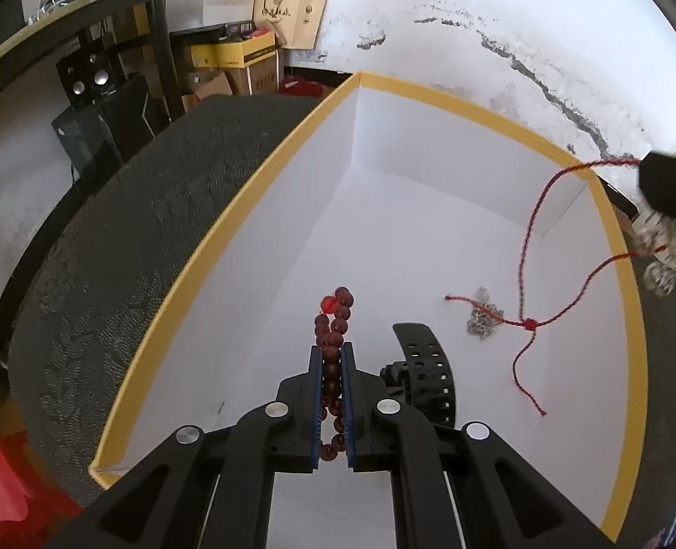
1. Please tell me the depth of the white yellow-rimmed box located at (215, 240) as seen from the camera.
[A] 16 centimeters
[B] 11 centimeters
B
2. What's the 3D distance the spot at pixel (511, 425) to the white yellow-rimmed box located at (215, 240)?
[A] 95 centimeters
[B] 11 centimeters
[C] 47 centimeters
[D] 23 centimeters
D
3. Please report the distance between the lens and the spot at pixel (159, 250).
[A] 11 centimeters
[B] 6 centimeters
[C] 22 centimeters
C
